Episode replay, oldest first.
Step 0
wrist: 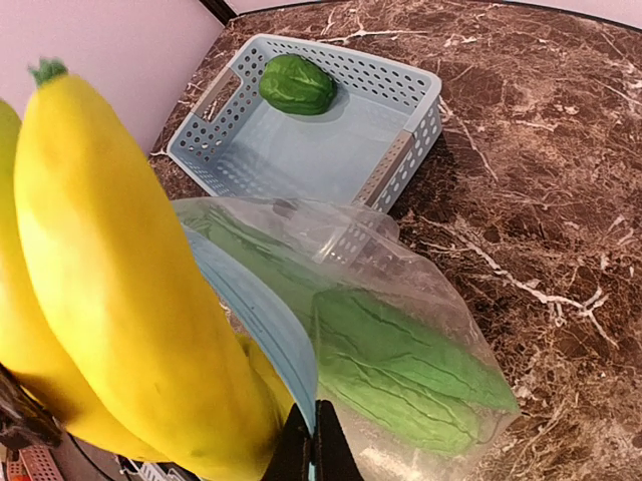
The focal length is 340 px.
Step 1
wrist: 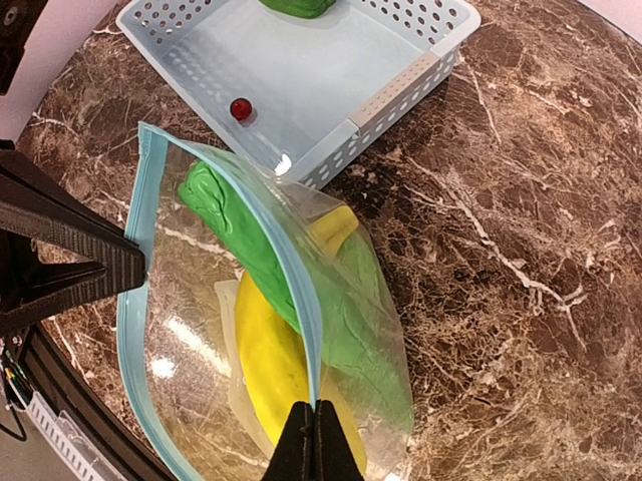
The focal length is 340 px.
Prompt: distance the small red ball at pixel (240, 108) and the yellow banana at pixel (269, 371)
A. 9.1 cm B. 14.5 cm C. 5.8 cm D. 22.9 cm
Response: D

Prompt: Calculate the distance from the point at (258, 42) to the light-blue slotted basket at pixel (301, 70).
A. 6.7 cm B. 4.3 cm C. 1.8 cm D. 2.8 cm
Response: A

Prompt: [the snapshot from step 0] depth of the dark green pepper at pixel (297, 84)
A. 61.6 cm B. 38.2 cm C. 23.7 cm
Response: B

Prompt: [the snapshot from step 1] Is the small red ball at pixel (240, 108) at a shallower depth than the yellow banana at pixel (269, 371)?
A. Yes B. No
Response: B

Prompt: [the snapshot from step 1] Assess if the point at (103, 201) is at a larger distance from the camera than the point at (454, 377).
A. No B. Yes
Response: B

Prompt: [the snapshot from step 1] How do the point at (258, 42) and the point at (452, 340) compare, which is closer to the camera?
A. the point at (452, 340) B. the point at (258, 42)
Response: A

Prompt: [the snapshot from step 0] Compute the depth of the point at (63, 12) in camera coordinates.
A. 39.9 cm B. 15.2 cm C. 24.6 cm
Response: A

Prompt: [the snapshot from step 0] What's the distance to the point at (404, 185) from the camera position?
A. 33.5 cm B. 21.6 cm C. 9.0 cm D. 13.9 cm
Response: A

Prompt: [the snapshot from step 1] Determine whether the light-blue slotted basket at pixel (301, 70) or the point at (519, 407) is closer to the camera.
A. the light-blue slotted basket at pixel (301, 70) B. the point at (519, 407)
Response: B

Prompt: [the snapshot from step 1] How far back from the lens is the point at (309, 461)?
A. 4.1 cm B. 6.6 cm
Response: B

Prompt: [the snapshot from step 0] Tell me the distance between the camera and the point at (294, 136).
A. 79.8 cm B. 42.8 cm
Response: B

